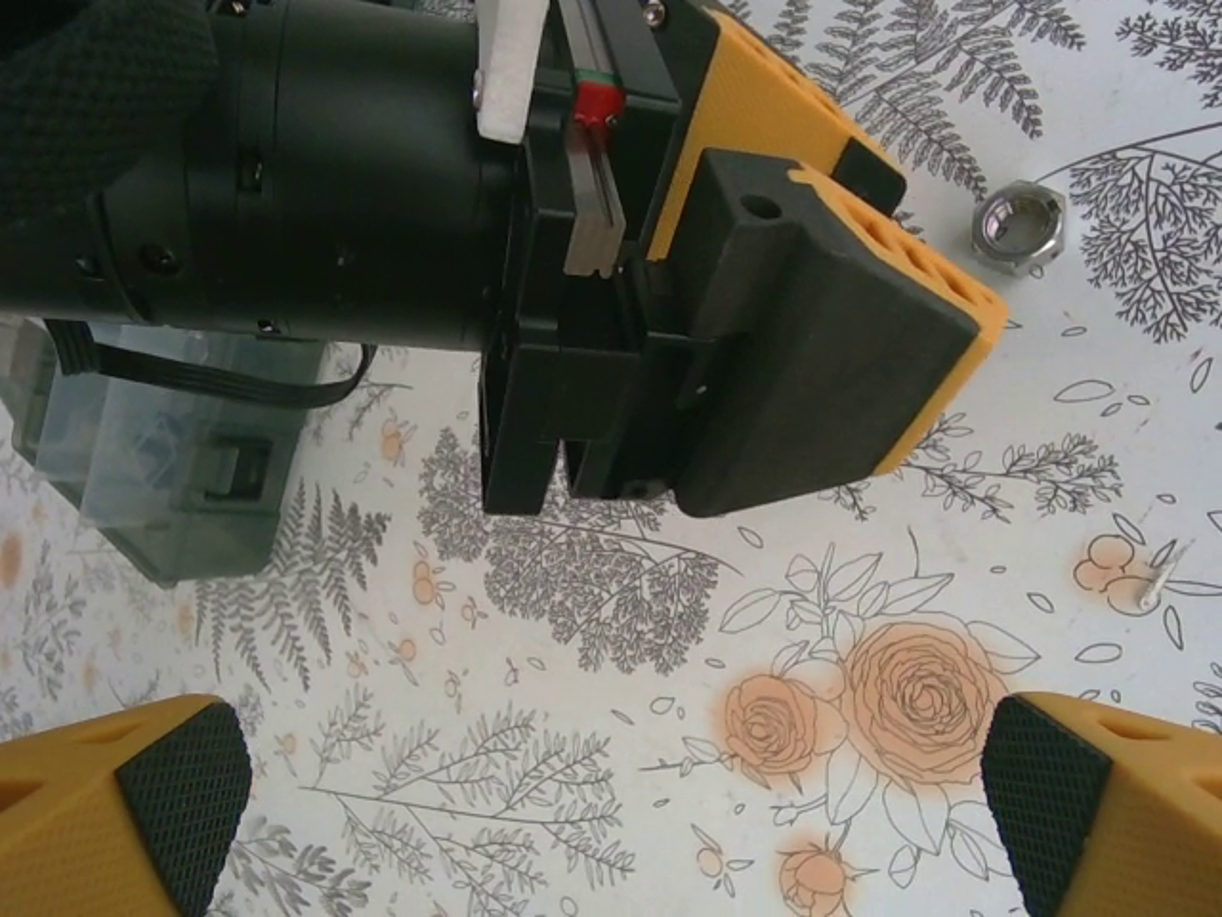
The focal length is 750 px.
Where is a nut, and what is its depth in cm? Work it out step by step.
Position in the image: (1020, 220)
Edge pixels: (1019, 182), (1019, 274)
Size in pixels = 274 − 182 = 92 px
Physical size ≈ 2.1 cm
Distance = focal length × physical size / size in pixels = 750 × 2.1 / 92 = 17.1 cm
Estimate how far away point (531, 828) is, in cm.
24.6
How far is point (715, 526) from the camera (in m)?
0.217
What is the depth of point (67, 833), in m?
0.065
